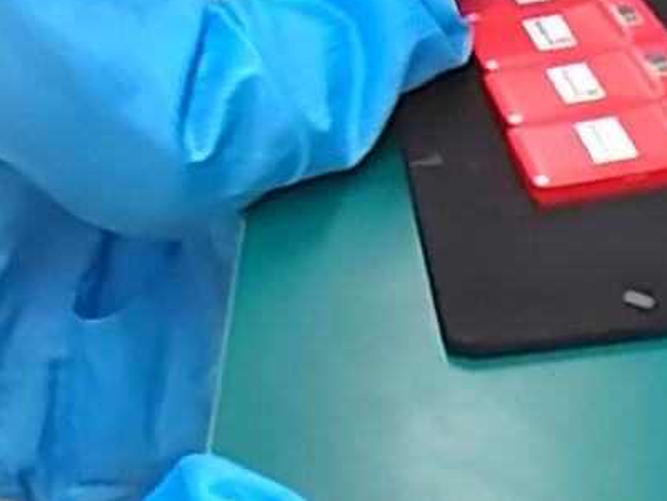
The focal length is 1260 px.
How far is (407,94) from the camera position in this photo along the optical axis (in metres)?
0.788

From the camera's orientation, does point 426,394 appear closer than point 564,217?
Yes

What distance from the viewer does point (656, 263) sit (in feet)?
2.141

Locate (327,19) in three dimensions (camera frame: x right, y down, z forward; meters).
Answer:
(-0.003, -0.135, 0.739)

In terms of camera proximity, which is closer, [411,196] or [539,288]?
[539,288]

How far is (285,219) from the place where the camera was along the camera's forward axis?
0.737 m

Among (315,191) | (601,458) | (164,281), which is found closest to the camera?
(601,458)

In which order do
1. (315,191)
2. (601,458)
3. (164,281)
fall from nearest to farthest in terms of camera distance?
1. (601,458)
2. (315,191)
3. (164,281)

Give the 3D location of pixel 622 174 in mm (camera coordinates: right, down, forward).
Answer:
(162, -42, 711)

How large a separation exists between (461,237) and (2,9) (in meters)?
0.273

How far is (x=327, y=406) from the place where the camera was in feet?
2.027

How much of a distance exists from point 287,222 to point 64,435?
303 millimetres

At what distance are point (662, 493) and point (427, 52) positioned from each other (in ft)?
0.979

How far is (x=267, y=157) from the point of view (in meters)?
0.710

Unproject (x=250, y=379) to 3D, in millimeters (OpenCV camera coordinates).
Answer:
(-42, 65, 637)

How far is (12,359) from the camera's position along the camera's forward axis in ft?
2.960

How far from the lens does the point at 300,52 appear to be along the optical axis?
0.730 m

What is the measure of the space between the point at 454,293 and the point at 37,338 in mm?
370

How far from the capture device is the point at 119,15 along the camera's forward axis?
0.661m

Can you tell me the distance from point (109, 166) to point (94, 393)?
26.9cm

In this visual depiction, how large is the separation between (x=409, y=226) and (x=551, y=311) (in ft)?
0.352

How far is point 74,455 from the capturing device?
36.92 inches
